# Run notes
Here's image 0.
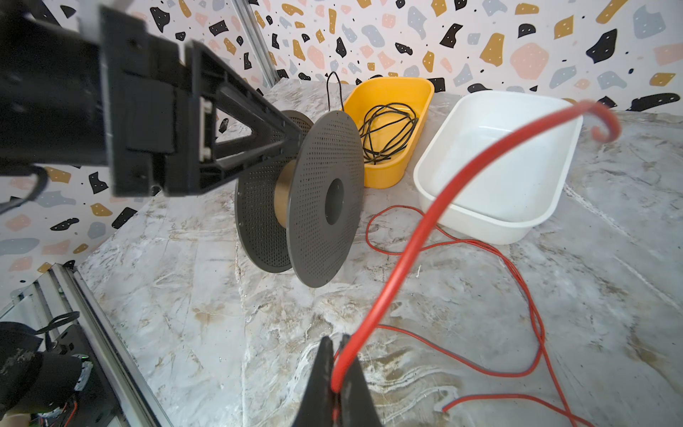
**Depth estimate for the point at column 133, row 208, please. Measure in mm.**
614 mm

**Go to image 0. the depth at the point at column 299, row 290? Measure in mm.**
354 mm

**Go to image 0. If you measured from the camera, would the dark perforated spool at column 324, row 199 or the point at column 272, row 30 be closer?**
The dark perforated spool at column 324, row 199

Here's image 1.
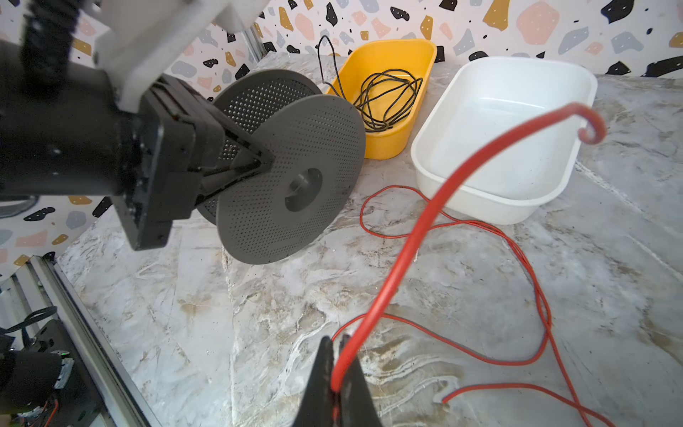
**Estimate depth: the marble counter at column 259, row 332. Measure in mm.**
304 mm

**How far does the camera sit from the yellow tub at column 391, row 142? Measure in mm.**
355 mm

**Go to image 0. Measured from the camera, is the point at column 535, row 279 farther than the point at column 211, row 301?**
No

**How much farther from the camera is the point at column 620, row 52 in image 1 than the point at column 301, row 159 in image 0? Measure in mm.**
159 mm

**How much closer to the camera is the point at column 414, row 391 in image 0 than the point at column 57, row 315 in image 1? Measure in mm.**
143 mm

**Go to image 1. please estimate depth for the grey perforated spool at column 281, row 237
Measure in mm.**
265 mm

